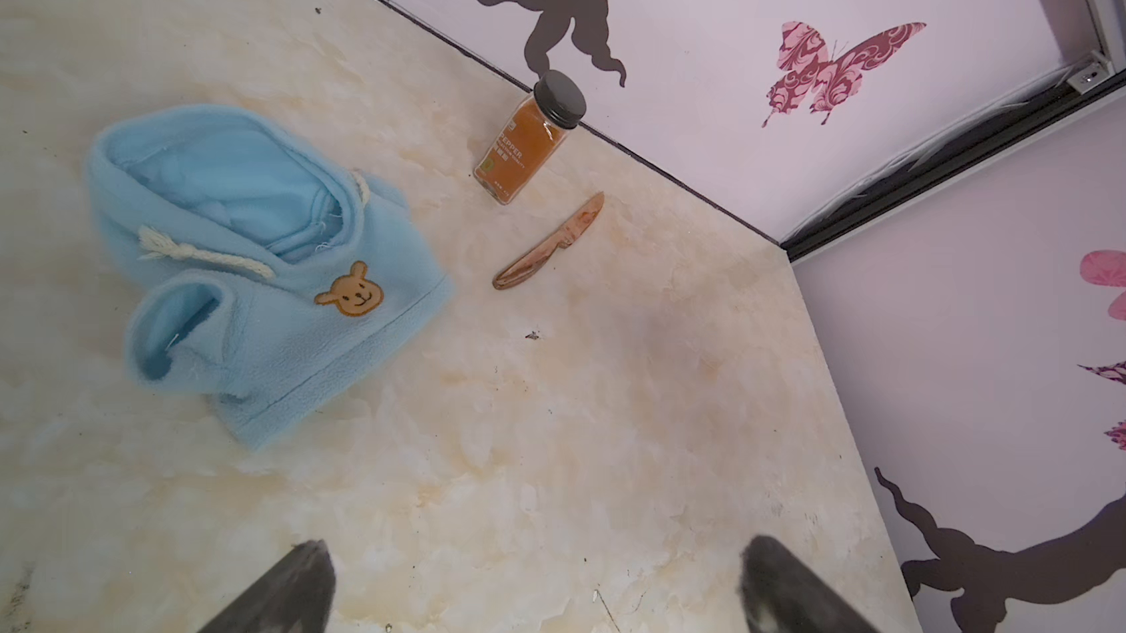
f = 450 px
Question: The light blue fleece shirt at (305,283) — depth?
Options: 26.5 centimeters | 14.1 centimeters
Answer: 26.5 centimeters

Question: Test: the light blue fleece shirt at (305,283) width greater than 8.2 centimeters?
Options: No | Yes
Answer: Yes

